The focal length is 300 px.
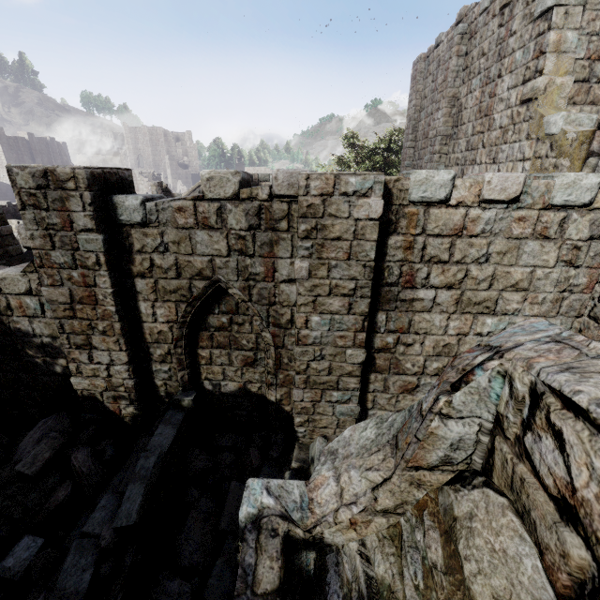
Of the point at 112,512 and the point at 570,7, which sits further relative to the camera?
the point at 570,7

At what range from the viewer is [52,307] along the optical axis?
5625mm

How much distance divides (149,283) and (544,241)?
7056mm

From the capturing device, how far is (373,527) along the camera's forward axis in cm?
146

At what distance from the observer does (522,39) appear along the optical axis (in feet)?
26.6

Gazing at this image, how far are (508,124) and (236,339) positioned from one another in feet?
31.5

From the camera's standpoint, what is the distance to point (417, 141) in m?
16.4

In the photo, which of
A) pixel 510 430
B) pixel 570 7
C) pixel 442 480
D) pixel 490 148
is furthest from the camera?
pixel 490 148

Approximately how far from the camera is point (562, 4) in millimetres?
7004

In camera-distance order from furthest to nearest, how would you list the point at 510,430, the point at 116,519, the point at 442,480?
1. the point at 116,519
2. the point at 442,480
3. the point at 510,430

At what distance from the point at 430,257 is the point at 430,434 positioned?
180 inches

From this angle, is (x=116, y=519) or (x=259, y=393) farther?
(x=259, y=393)

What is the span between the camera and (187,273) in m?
5.60

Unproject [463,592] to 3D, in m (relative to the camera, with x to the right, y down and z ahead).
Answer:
(0.56, 1.00, 1.03)

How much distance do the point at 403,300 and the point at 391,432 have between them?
4194 mm

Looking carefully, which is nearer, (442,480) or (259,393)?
(442,480)

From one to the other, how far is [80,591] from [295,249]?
18.9ft

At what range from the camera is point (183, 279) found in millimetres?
5652

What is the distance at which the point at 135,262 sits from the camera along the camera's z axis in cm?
557

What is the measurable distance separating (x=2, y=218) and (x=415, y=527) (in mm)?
18914

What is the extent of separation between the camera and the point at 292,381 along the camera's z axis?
20.9 feet

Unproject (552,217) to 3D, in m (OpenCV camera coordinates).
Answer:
(4.15, -1.35, 4.92)

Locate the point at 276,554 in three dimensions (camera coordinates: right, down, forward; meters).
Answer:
(-0.11, 1.22, 1.43)
